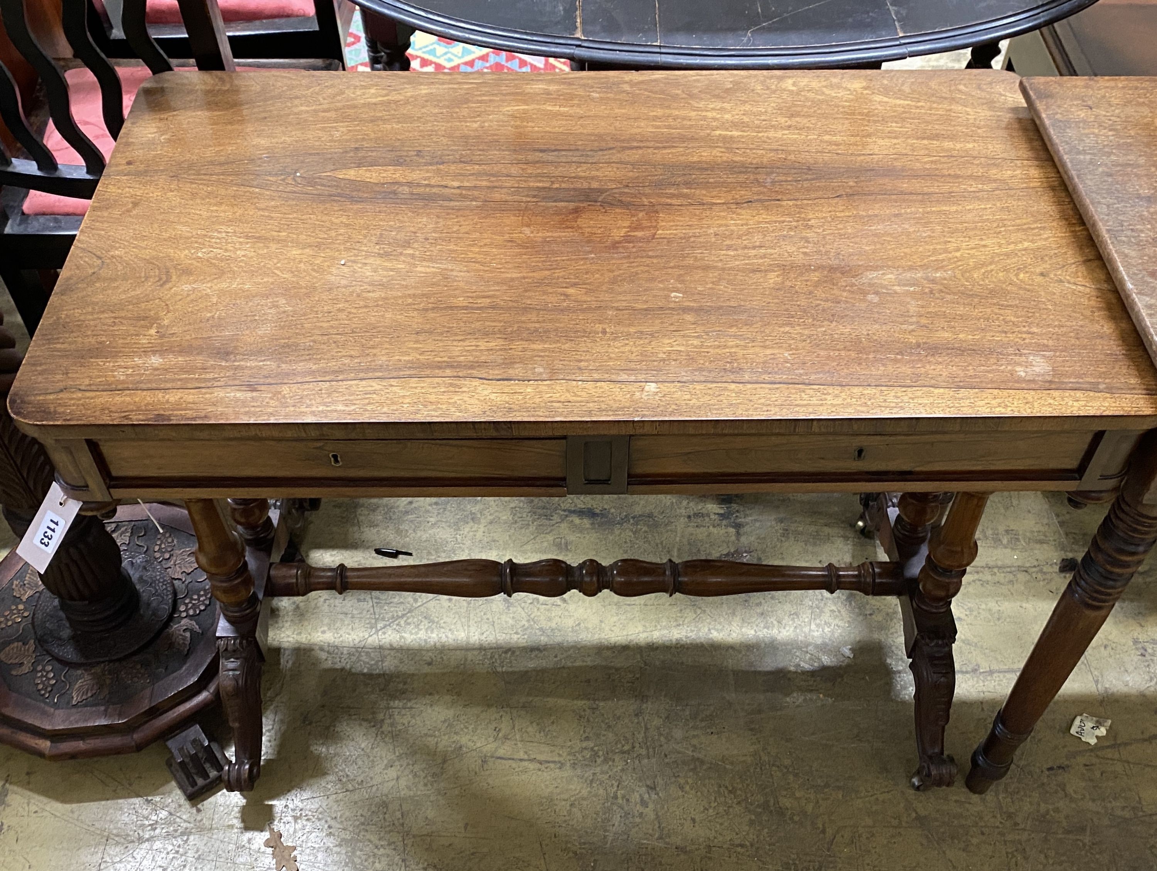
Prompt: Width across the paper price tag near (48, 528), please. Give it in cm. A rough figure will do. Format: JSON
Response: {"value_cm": 4}

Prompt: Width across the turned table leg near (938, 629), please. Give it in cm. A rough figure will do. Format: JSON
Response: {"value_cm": 6}

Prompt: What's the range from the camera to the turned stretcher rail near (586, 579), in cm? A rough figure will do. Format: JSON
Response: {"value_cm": 188}

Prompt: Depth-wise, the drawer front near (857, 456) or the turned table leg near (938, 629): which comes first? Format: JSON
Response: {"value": "drawer front"}

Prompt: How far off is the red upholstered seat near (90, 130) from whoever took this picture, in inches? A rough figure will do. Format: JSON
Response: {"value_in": 80}

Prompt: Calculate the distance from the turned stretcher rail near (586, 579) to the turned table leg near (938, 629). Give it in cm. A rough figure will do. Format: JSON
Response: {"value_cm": 43}

